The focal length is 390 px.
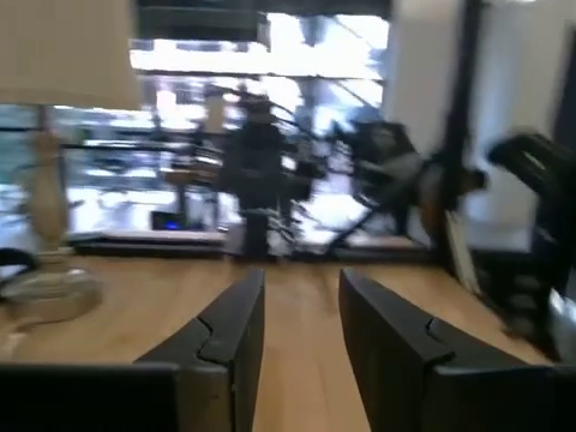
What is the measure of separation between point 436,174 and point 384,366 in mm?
715

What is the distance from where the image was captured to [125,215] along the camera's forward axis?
3.571 meters

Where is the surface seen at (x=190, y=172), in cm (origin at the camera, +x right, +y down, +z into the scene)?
(-49.0, -21.9, 192.1)

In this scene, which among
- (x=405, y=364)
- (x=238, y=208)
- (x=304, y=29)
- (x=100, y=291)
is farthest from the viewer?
(x=304, y=29)

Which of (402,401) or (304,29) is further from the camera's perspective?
(304,29)

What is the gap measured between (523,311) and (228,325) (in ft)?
2.840

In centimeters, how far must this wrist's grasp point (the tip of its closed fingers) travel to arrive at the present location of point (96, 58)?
43.6

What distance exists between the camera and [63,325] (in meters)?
0.482

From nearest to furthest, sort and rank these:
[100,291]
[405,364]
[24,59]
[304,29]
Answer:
[405,364]
[24,59]
[100,291]
[304,29]

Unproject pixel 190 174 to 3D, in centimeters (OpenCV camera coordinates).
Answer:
(-49.0, -20.7, 192.0)

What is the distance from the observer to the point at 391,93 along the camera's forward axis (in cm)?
378.2

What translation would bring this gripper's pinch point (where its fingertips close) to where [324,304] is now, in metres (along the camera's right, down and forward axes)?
(0.049, 0.111, 0.470)

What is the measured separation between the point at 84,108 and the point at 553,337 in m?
0.638

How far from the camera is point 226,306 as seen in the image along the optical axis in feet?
0.258

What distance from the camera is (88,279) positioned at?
1.789 feet

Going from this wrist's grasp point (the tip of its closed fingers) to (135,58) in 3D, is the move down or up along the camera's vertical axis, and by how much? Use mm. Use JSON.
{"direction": "up", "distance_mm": 219}

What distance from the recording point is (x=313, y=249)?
2.508ft

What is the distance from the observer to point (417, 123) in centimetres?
383.4

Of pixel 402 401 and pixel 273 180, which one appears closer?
pixel 402 401

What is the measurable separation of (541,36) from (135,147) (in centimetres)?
371.4

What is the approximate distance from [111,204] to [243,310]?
13.679 feet

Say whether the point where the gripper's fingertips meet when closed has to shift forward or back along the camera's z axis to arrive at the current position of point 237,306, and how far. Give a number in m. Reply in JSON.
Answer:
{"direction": "back", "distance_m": 0.031}

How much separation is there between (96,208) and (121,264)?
11.490 feet

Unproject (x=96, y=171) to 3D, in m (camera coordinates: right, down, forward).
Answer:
(-2.025, -0.476, 4.002)

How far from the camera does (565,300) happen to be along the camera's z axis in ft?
2.542

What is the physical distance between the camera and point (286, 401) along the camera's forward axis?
14.75 inches

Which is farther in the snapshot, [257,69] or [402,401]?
[257,69]
